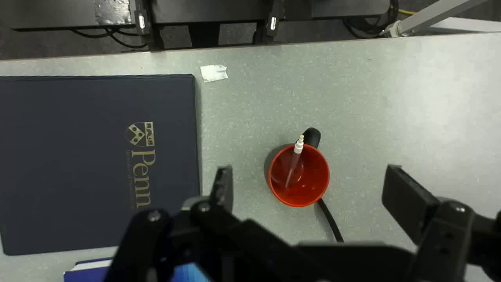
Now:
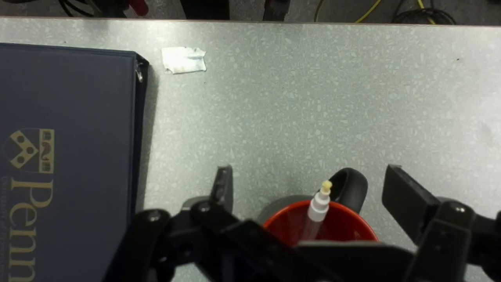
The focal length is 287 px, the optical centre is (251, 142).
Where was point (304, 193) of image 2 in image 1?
[289, 142]
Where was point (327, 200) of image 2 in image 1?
[302, 143]
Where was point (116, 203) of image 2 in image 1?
[190, 158]
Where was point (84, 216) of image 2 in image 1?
[173, 167]
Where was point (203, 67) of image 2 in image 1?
[226, 76]
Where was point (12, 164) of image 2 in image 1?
[131, 143]
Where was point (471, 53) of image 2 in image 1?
[376, 55]
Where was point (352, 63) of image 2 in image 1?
[310, 66]
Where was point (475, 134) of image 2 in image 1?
[380, 101]
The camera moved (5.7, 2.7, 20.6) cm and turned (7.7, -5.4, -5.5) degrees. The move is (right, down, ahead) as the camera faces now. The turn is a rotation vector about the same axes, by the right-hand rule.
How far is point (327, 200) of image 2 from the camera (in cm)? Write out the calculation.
In image 1: (302, 143)
Lens distortion: small
Without the rotation = (302, 143) rotated by (-7.7, 5.4, 5.5) degrees = (329, 189)
Disparity in y = 189 - 200 = -11 px
Pixels from centre = 189 - 142 = 47 px
Depth = (focal length * move down - pixels from centre * move ahead) / disparity = (287 * 2.7 - 47 * 20.6) / (-11) = (774.9 - 968.2) / (-11) = -193.3 / (-11) = 17.6 cm
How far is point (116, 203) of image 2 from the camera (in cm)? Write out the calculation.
In image 1: (190, 158)
Lens distortion: small
Without the rotation = (190, 158) rotated by (-7.7, 5.4, 5.5) degrees = (214, 192)
Disparity in x = 214 - 116 = 98 px
Pixels from centre = 214 - 251 = -37 px
Depth = (focal length * move right - pixels from centre * move ahead) / disparity = (287 * 5.7 - (-37) * 20.6) / 98 = (1635.9 - (-762.2)) / 98 = 2398.1 / 98 = 24.5 cm
